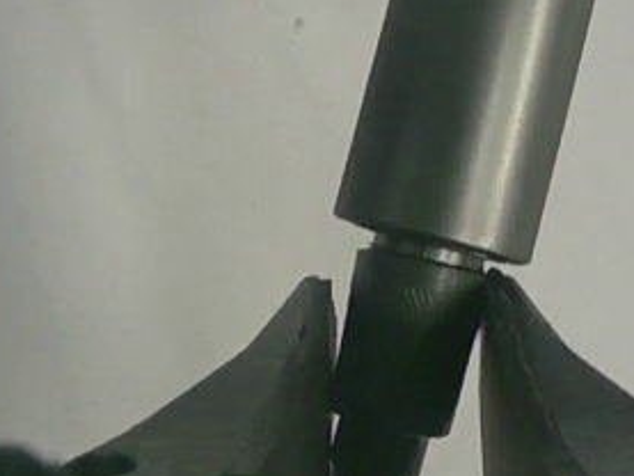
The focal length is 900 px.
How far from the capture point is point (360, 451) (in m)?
0.131

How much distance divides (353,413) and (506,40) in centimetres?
5.8

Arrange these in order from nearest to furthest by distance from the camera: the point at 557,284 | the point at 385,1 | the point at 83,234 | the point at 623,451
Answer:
the point at 623,451
the point at 83,234
the point at 385,1
the point at 557,284

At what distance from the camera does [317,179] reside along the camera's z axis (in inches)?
13.87

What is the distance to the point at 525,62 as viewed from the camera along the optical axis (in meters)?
0.126

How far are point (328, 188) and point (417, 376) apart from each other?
0.752ft

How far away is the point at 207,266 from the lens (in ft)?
1.019

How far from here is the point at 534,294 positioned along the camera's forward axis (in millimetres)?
423

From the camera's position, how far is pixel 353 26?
38.9cm

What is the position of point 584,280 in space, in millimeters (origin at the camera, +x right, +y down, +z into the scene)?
(139, 21, 454)

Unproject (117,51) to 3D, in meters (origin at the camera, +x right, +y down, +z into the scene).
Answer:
(-0.067, -0.065, 0.309)

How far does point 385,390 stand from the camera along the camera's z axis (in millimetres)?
130

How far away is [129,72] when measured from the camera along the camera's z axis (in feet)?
1.018

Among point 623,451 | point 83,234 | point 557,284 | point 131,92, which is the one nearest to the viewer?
point 623,451

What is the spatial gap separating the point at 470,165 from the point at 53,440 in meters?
0.181

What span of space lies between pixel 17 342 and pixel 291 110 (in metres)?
0.141

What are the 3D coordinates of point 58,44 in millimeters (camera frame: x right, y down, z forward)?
(-83, -64, 296)

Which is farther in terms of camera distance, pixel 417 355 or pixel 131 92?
pixel 131 92

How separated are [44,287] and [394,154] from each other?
17.3 cm

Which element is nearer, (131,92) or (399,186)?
(399,186)

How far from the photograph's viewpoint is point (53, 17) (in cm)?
29.7

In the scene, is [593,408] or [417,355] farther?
[417,355]

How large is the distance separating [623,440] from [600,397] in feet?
0.041
